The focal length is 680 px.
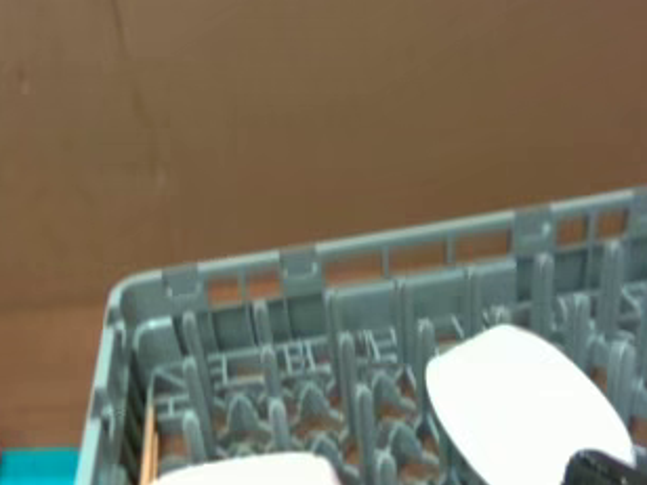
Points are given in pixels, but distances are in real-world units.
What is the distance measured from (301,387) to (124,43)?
326 mm

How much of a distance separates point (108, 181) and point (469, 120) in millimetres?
337

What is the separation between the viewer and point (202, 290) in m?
0.54

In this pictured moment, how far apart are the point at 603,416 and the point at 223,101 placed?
1.275 ft

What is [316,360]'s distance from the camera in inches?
21.96

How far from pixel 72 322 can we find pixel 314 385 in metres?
0.29

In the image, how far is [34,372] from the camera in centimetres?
59.6

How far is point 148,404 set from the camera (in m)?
0.52

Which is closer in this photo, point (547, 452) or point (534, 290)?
point (547, 452)

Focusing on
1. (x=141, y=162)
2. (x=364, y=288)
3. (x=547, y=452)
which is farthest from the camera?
(x=141, y=162)

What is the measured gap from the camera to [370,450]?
1.453ft

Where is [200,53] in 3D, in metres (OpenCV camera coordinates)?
(-0.107, -0.164, 0.580)

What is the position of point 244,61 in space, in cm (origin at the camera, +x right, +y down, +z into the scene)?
(-7.0, -15.7, 58.7)

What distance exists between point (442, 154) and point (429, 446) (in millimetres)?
273

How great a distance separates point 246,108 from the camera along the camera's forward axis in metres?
0.61

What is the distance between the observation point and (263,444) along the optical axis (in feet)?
1.58

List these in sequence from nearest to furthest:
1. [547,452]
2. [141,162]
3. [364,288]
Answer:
[547,452]
[364,288]
[141,162]

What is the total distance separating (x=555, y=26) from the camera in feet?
1.95

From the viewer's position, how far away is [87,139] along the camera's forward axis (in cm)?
61.0

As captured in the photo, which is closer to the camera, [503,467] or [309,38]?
[503,467]

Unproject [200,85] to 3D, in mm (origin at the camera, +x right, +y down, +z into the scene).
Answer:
(-110, -139, 593)

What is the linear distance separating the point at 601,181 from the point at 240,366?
0.37m
